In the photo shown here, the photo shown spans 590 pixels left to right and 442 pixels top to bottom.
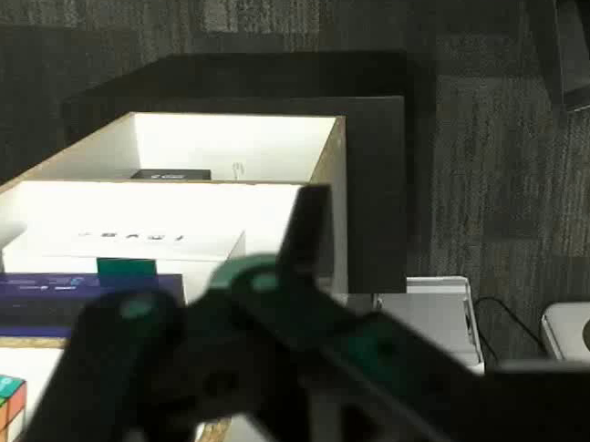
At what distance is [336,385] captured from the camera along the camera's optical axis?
0.293 feet

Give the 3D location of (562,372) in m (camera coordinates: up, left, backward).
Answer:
(-0.022, -0.038, -0.092)

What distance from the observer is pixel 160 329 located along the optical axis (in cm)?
10.7

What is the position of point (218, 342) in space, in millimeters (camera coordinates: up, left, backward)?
(-18, 11, -105)

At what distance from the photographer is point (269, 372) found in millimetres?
111

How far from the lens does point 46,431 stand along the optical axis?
89mm

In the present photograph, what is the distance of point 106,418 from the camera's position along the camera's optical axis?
0.09 meters

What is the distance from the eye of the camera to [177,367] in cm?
10.4

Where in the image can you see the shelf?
(233,140)

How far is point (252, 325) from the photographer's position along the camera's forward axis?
11.0 cm

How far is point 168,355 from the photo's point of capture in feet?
0.35
